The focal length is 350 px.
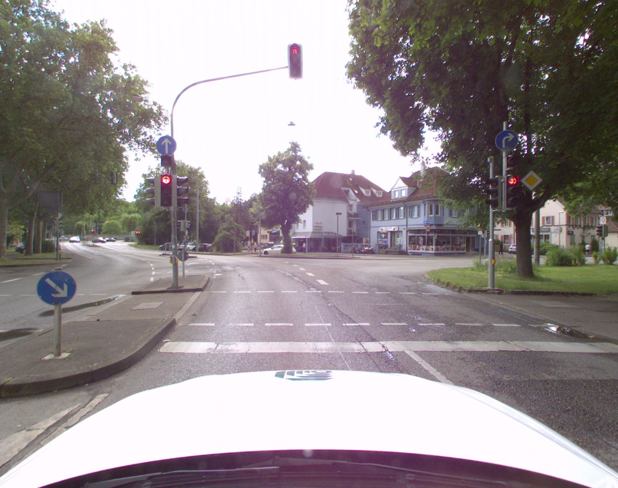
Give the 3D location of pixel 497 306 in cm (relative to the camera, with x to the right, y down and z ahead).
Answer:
(446, 147, 847)

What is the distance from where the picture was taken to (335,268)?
19512 mm

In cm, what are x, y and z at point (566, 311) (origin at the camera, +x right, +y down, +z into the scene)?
(561, 144, 784)

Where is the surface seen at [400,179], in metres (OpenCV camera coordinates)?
(12.78, -8.99, 49.45)

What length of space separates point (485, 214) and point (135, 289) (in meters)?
15.1

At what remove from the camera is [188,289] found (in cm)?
1023

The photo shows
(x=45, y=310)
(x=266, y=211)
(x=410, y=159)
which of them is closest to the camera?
(x=45, y=310)

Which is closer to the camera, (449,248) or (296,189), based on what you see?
(296,189)

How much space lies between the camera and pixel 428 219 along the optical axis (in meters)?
44.0

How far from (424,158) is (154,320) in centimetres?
1427

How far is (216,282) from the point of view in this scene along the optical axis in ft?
42.0

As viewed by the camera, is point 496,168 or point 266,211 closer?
point 496,168

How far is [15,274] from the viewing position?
17.0 meters

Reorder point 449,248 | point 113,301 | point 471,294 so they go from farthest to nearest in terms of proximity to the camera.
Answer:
1. point 449,248
2. point 471,294
3. point 113,301

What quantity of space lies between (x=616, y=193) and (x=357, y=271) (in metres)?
19.6

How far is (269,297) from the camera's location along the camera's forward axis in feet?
30.3

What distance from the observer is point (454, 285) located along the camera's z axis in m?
11.5

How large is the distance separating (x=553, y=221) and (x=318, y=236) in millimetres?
34880

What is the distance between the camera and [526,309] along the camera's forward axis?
7941 millimetres

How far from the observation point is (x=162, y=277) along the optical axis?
1485cm

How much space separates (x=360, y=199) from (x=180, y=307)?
180 feet

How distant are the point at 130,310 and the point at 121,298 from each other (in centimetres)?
244

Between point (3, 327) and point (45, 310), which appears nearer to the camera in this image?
point (3, 327)
